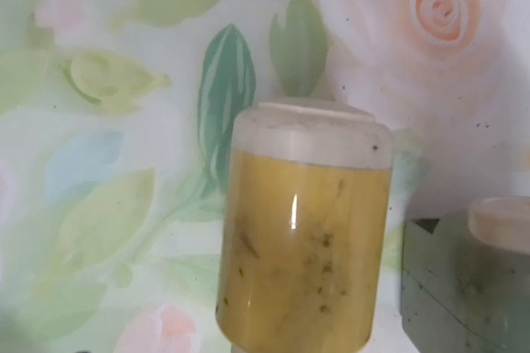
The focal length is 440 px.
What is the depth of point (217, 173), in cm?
19.3
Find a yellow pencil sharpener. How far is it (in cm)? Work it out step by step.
Pixel: (301, 254)
Edges: (221, 255), (379, 271)
Size in pixels = √((379 - 221)² + (271 - 255)²) = 159 px
True size ≈ 4.5 cm
Depth = focal length × true size / size in pixels = 440 × 4.5 / 159 = 12.5 cm
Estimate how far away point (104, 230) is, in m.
0.186
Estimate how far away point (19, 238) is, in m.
0.180
